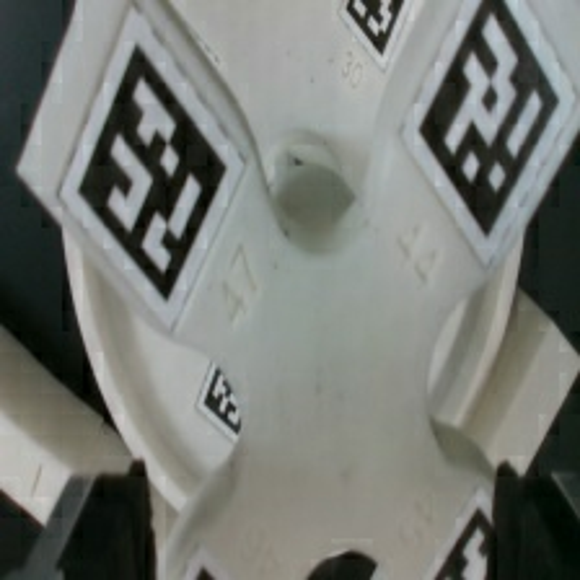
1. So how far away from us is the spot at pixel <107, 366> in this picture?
~183 millimetres.
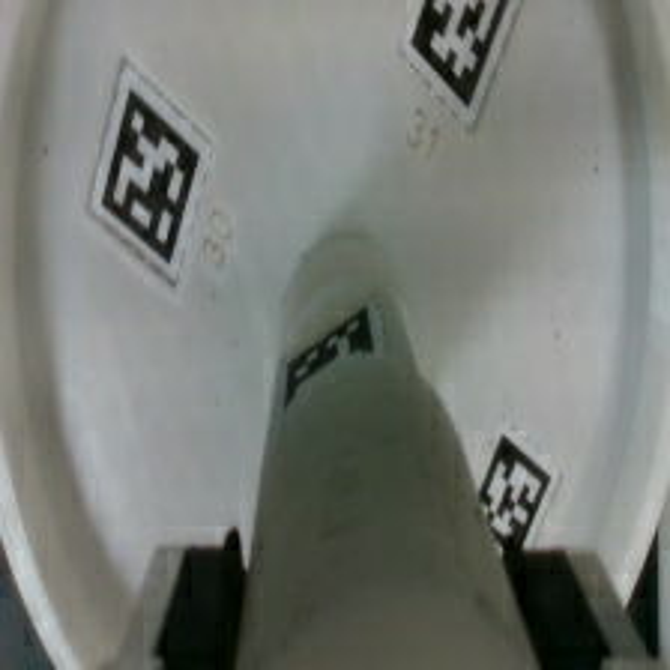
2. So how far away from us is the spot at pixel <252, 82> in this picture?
~130 millimetres.
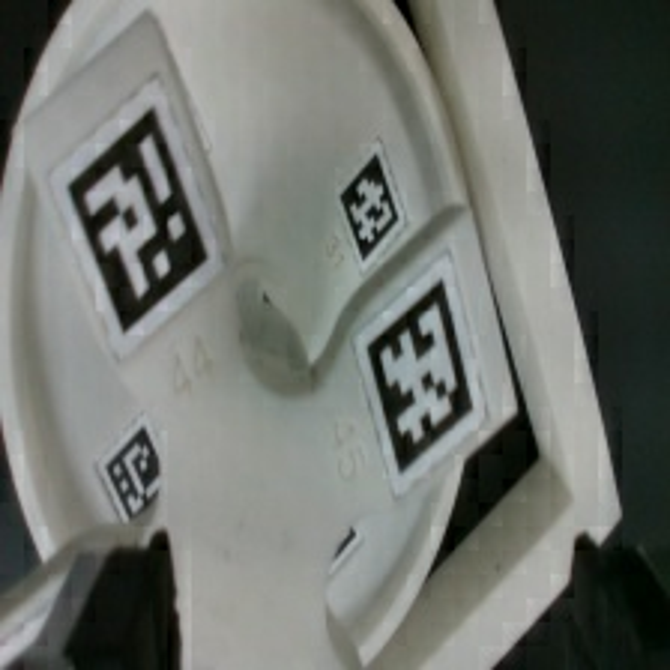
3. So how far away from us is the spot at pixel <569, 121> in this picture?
~223 millimetres.
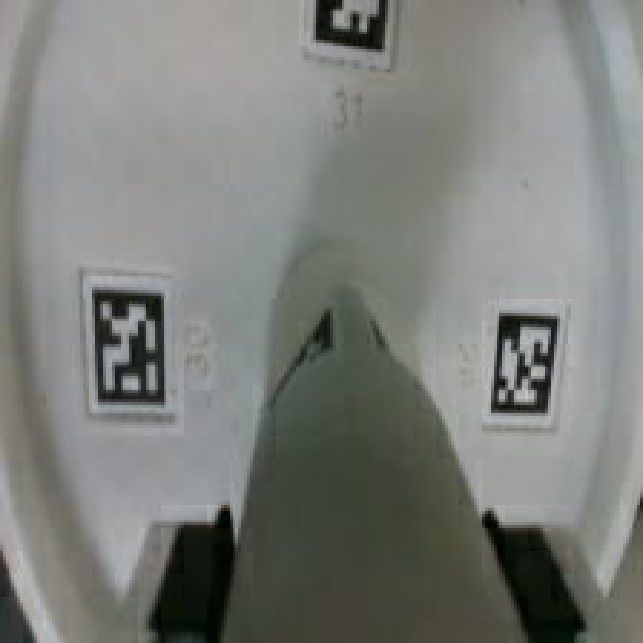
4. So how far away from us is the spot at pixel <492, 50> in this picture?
~133 millimetres.
